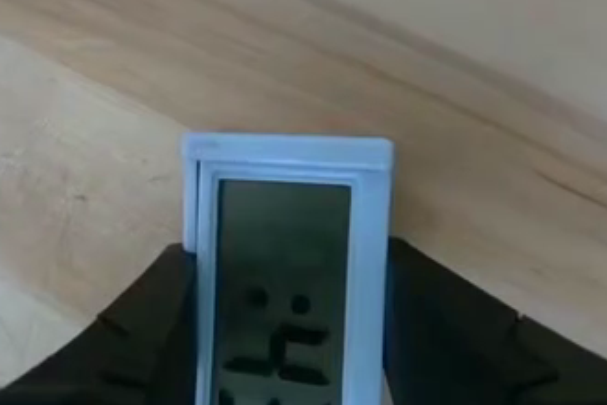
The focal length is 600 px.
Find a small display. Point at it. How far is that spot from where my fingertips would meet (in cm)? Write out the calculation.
Where the fingertips would meet: at (294, 264), depth ≈ 11.0 cm
Small display: at (284, 221), depth ≈ 9.3 cm
Ahead = object depth - fingertip depth = 9.3 - 11.0 = -1.7 cm
Right of the fingertips ≈ -0.3 cm
Down from the fingertips ≈ -1.0 cm
Straight-line distance = sqrt(ahead^2 + right^2 + down^2) = sqrt((-1.7)^2 + (-0.3)^2 + (-1.0)^2) = 2.0 cm
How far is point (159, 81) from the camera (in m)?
0.101
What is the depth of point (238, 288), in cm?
9.4
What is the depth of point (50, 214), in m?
0.103
